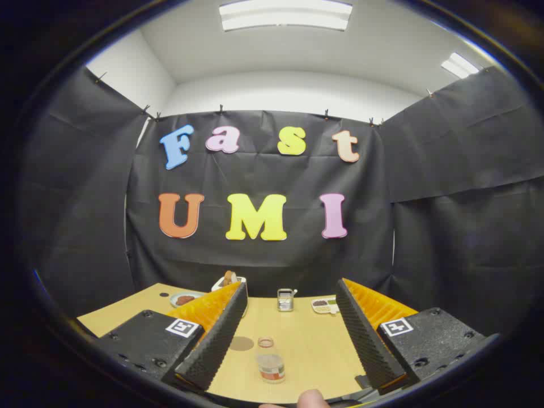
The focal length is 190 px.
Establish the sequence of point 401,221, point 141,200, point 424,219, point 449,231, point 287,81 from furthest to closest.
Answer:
point 287,81 > point 141,200 > point 401,221 > point 424,219 > point 449,231

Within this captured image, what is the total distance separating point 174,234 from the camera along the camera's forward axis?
1043 millimetres

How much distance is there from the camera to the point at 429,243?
2.351 feet

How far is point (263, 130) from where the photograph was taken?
1.231 meters

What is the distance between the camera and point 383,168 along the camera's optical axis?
3.652 ft

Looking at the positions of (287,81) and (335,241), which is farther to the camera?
(287,81)

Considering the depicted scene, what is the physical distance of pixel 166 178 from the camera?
115.8 cm

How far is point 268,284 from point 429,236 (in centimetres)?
96.4

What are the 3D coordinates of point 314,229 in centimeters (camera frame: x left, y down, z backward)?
(-23.8, 16.7, -102.4)

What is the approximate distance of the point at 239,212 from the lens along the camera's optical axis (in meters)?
1.067

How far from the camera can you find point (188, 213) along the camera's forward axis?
3.535ft

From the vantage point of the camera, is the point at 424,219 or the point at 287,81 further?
the point at 287,81

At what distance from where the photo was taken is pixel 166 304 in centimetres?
66.6

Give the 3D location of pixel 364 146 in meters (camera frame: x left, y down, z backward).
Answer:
(-0.647, -0.484, -1.159)

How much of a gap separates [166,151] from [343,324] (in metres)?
1.633

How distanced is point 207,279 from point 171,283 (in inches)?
11.03

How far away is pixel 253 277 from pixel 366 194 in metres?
0.906
